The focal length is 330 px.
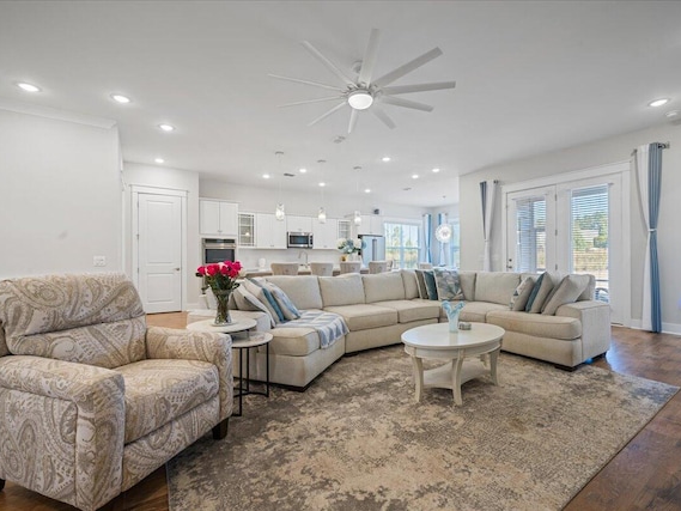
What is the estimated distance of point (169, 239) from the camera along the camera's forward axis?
670 centimetres

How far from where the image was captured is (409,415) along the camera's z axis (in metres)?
2.33

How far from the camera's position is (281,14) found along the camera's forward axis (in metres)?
2.46

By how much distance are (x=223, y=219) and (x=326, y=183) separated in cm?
251

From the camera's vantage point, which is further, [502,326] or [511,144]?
[511,144]

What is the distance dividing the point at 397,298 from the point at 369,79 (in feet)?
10.2

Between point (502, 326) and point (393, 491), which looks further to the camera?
point (502, 326)

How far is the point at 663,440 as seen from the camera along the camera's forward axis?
1957 mm

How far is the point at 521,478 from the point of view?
1.66 metres

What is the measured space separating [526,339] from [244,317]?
289 centimetres

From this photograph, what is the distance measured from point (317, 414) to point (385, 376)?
0.93 m

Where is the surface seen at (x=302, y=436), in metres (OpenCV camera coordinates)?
(-0.24, 1.14, 2.10)

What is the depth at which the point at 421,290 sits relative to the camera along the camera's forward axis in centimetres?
497

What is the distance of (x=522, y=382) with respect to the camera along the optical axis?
114 inches

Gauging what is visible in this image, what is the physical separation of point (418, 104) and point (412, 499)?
2953 mm

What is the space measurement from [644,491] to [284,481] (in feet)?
5.72

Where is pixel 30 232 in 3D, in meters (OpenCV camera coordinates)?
(-3.52, -0.26, 3.92)

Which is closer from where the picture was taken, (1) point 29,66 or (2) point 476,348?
(2) point 476,348

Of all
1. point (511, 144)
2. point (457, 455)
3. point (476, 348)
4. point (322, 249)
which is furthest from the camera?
point (322, 249)

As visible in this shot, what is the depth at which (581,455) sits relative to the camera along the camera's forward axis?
1.83m

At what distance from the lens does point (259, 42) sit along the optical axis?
279cm

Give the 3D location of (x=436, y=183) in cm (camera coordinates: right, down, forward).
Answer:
(236, -176, 810)

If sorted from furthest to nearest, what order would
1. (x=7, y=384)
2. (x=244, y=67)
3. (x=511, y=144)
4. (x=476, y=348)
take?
1. (x=511, y=144)
2. (x=244, y=67)
3. (x=476, y=348)
4. (x=7, y=384)
